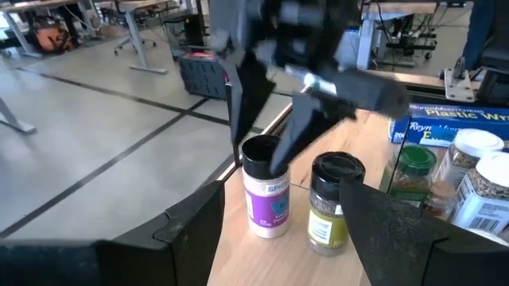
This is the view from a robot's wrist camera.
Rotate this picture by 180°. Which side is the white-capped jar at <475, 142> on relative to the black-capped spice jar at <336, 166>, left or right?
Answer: left
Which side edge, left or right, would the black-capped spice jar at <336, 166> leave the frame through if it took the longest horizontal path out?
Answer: left
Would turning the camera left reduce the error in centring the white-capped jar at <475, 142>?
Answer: no
